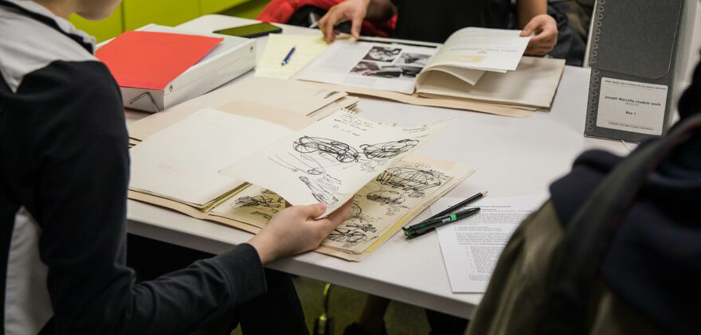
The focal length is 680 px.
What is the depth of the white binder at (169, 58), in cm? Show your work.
Opposite edges: (121, 94), (256, 41)
Real span across the view ~ 28.6 cm
Span in pixels = sqrt((256 - 121)**2 + (94 - 41)**2) = 145 px
Distance from the camera = focal length * real span / span in pixels = 680 * 28.6 / 145 = 134.1 cm
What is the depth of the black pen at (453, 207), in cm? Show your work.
Opposite edges: (421, 222), (486, 192)
Real span across the view ~ 9.8 cm
Span in pixels = sqrt((486 - 421)**2 + (222 - 192)**2) = 72 px
Distance from the camera = focal length * real span / span in pixels = 680 * 9.8 / 72 = 92.6 cm
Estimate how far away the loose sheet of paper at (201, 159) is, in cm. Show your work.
Opposite edges: (138, 191), (271, 122)
Real span across the view ~ 23.1 cm
Span in pixels = sqrt((271 - 138)**2 + (191 - 122)**2) = 150 px
Distance from the camera = focal length * real span / span in pixels = 680 * 23.1 / 150 = 104.7 cm
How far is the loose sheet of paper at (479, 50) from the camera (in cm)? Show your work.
Opposite edges: (426, 66), (531, 37)
Real span across the view ~ 21.6 cm
Span in pixels = sqrt((531 - 426)**2 + (66 - 37)**2) = 109 px
Distance from the camera = focal length * real span / span in pixels = 680 * 21.6 / 109 = 134.8 cm
